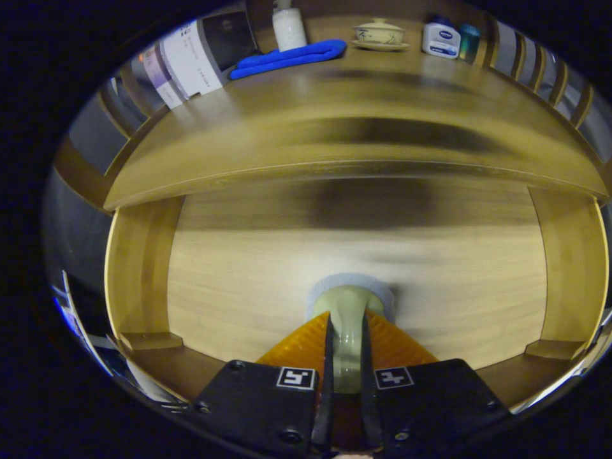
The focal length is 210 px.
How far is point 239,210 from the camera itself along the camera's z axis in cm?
24.5

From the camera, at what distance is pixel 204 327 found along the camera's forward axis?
196 mm

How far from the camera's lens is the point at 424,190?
0.203m

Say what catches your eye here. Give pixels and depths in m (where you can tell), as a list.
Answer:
- pale rounded knob (347,306)
- light wooden cabinet (358,247): 0.195 m
- folded blue cloth (290,57)

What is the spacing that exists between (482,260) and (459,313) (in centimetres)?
7.2

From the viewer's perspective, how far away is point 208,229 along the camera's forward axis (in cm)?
24.6

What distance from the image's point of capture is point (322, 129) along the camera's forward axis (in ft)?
0.314

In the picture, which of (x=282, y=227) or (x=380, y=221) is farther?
(x=282, y=227)

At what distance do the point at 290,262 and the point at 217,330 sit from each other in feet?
0.431

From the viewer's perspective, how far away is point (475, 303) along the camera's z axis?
0.140 m

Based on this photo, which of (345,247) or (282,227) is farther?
(282,227)

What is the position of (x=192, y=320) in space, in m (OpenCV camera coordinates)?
(-0.152, 0.126, 0.203)

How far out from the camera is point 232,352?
0.177 m

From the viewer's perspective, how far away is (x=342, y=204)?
21.8 cm

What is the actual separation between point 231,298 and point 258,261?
0.058 meters

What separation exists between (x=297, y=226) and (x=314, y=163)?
136 millimetres

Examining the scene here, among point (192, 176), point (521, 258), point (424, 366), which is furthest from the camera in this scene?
point (521, 258)

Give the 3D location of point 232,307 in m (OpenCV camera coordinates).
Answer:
(-0.085, 0.095, 0.198)
